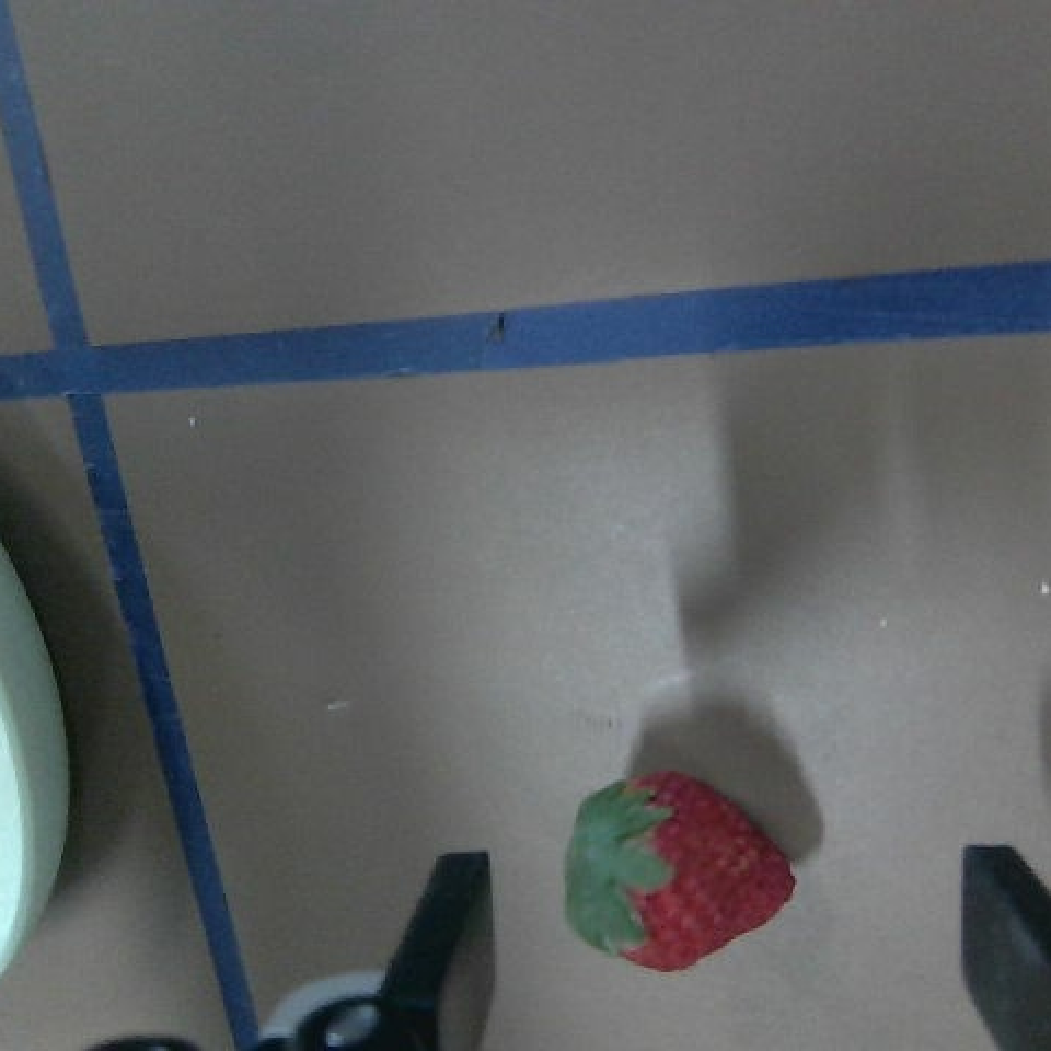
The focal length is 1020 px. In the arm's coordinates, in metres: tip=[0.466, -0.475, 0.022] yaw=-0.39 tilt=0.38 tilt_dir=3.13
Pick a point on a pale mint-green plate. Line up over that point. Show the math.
Pale mint-green plate: pixel (3, 728)
Where the gripper would land: (767, 808)
Error right in the image: about -0.152 m
Error up in the image: about 0.009 m
Image right, in the arm's axes = (cos(yaw), sin(yaw)) = (cos(-0.39), sin(-0.39)) = (0.925, -0.380)
Image up, in the arm's axes = (-sin(yaw), cos(yaw)) = (0.380, 0.925)
Move = error right * image right + error up * image up = -0.152 * (0.925, -0.380) + 0.009 * (0.380, 0.925) = (-0.137, 0.066) m
New position = tip + move = (0.466, -0.475) + (-0.137, 0.066) = (0.329, -0.409) m
Length of the move = sqrt((-0.137)^2 + 0.066^2) = 0.152 m
Lined up already (within 0.02 m)? 0.152 >= 0.02, so no
